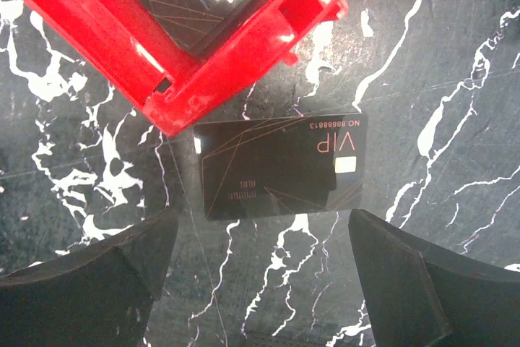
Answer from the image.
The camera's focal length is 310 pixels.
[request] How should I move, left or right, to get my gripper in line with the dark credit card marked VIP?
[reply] right
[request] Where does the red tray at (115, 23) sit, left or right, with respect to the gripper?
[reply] left
